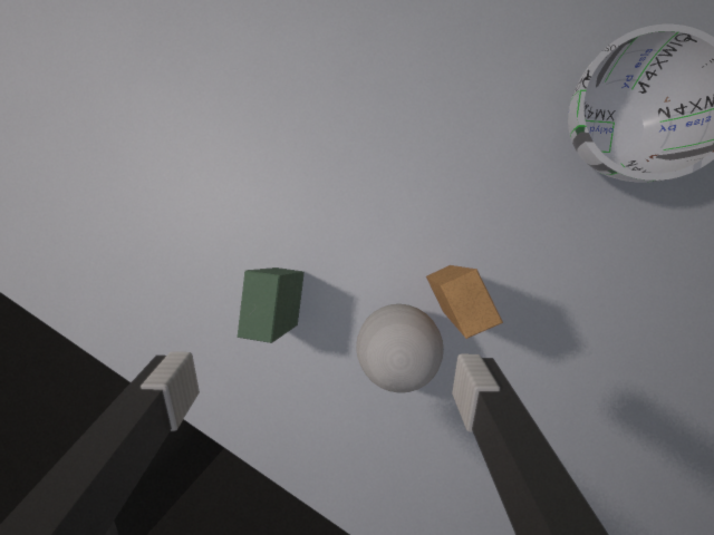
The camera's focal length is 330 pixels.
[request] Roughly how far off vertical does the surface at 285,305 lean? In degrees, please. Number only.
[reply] 0
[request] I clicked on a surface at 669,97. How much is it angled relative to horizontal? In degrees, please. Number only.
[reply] 52
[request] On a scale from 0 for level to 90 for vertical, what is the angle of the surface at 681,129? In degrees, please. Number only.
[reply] 55
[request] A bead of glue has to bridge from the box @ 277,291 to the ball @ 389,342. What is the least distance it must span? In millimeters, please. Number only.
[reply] 50
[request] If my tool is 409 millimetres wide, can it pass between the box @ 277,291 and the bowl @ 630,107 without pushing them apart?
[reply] no
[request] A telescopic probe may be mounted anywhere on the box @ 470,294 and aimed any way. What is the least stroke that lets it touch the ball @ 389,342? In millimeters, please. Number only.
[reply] 9
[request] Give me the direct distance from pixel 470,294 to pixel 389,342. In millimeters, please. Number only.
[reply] 58
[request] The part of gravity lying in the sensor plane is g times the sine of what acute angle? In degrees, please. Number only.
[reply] 7
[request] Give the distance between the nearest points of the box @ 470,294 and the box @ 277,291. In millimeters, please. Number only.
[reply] 92
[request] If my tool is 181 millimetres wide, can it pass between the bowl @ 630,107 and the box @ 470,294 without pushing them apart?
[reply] no
